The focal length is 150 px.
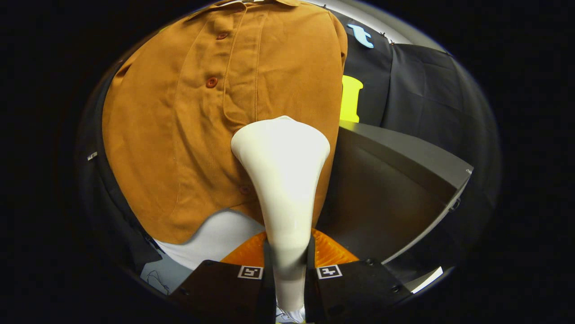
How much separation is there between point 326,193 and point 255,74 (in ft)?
0.658

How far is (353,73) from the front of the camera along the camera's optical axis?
0.552 m

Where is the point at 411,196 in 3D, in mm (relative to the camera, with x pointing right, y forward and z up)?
(92, 82, -25)

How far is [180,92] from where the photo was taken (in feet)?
0.357

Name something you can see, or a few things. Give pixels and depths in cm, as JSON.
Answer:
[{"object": "white steamer", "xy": [281, 180], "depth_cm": 11.1}, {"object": "shirt", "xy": [215, 126], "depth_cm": 14.1}]

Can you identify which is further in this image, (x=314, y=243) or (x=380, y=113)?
(x=380, y=113)

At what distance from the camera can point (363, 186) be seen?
139mm

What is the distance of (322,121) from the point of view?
16.6cm

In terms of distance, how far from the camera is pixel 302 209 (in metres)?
0.109

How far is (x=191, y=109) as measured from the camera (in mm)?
124

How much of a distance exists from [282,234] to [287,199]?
0.106 feet

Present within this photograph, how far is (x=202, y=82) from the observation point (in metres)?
0.113

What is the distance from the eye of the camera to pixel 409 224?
0.080 metres

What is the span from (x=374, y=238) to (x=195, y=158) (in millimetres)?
221

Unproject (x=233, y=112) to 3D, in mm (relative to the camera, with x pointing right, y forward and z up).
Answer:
(-63, 142, 70)

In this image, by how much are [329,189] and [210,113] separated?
7.54 inches

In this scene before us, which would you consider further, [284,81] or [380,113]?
[380,113]

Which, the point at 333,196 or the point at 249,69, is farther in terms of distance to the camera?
the point at 333,196
